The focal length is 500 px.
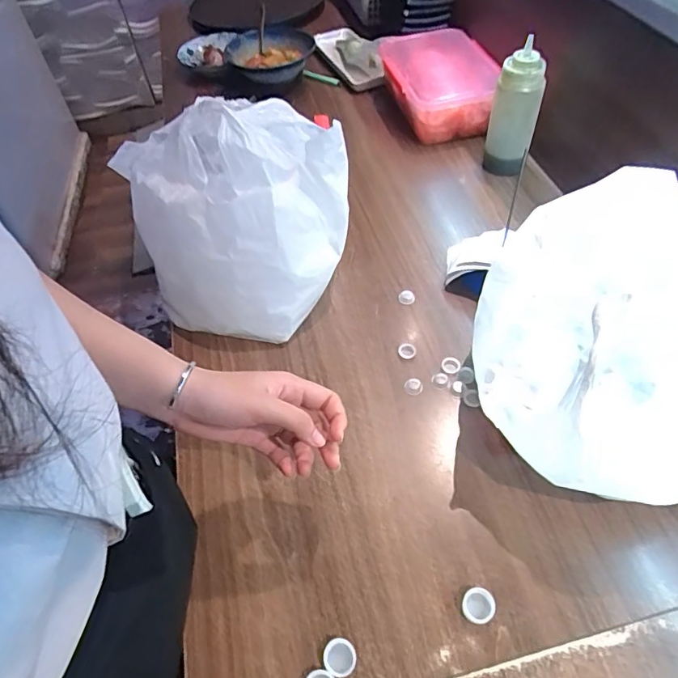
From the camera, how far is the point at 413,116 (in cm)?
83.9

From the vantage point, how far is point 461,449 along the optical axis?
515mm

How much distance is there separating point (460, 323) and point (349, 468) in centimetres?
23.5

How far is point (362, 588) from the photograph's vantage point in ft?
1.450

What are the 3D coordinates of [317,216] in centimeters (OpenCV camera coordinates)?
(-2.5, -14.0, 57.7)

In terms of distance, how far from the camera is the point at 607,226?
1.645 feet

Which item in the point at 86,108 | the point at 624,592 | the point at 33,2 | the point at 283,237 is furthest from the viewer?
the point at 86,108

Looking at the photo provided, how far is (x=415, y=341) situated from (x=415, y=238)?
19.3 cm

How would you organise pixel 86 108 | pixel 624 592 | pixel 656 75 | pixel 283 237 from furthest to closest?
pixel 86 108, pixel 656 75, pixel 283 237, pixel 624 592

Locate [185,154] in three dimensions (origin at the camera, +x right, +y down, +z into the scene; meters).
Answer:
(-0.180, -0.216, 0.591)

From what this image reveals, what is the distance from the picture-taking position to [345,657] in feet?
1.326

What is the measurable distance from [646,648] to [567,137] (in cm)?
71.8

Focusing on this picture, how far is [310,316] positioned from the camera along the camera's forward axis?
2.059ft

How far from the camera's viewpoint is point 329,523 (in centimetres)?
48.0

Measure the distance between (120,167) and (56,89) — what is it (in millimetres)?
2000

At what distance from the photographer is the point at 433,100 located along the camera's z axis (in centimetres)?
78.2

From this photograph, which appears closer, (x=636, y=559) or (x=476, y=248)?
(x=636, y=559)

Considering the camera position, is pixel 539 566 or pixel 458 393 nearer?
pixel 539 566

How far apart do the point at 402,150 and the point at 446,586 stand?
2.213 feet

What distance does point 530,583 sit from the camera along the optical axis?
1.441 feet

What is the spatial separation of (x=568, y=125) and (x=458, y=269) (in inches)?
14.69

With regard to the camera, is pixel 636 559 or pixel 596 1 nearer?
pixel 636 559

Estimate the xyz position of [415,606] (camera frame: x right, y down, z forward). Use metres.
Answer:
(0.066, 0.229, 0.432)
